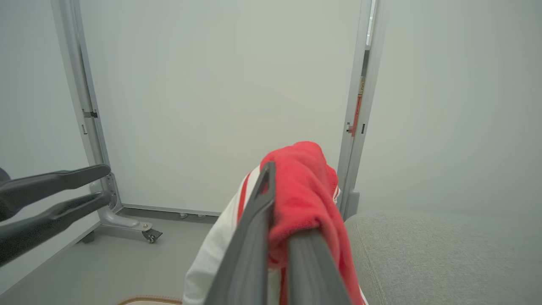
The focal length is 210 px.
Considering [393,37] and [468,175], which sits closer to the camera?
[393,37]

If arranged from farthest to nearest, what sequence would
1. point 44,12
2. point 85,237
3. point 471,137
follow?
point 85,237 > point 471,137 > point 44,12

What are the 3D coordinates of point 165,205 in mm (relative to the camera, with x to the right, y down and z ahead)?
(-464, 238, 915)

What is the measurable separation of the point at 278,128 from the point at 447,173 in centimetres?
64.5

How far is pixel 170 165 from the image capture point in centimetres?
85.2

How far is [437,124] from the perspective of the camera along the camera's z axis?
0.700m

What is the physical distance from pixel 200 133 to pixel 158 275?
0.512 metres

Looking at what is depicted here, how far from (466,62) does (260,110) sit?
0.686 meters

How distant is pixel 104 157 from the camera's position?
851mm

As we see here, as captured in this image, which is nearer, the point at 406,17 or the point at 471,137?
the point at 406,17

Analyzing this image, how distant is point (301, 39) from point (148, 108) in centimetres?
61.0

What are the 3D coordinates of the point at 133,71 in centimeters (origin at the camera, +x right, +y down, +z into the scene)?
(-49.7, -29.3, 74.3)

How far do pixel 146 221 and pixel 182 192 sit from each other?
0.837 feet

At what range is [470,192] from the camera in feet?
2.489

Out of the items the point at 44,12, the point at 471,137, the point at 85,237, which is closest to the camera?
the point at 44,12

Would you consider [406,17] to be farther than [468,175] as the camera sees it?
No

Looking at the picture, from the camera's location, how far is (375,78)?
2.237 ft

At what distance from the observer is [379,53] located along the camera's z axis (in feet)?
2.162

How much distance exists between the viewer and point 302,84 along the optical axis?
0.712 metres

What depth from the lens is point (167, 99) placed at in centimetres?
76.6

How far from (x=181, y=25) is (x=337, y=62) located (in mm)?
531

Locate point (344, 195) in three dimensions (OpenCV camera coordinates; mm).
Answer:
(294, 174, 813)

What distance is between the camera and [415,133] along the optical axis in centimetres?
71.8
